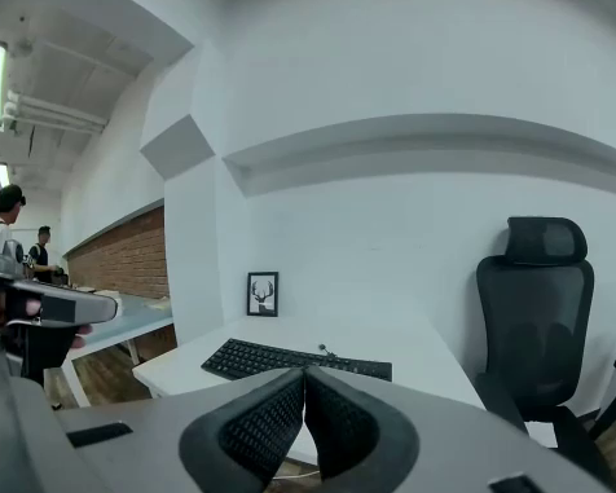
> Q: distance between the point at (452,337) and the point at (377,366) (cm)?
49.5 centimetres
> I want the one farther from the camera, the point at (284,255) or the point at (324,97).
The point at (284,255)
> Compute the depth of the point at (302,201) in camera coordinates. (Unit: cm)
83.7 centimetres
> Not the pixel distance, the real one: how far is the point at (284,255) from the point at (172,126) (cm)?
74.5 centimetres
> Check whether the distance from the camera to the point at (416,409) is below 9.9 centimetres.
Yes
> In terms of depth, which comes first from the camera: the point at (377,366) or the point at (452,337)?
The point at (377,366)
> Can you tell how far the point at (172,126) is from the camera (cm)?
67.3 centimetres
